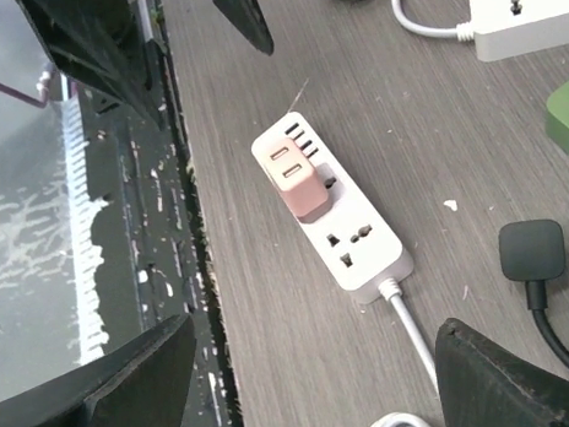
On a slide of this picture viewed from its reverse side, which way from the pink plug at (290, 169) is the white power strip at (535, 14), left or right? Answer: left
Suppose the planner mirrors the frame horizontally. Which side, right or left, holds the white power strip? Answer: left
